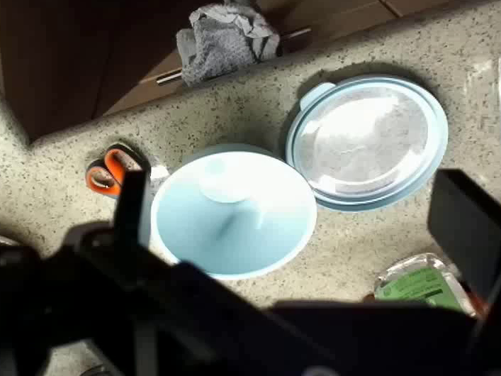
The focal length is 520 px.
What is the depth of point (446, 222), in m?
0.151
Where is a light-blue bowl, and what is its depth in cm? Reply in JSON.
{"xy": [236, 203], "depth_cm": 64.6}
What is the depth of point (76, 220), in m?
0.663
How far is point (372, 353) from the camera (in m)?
0.085
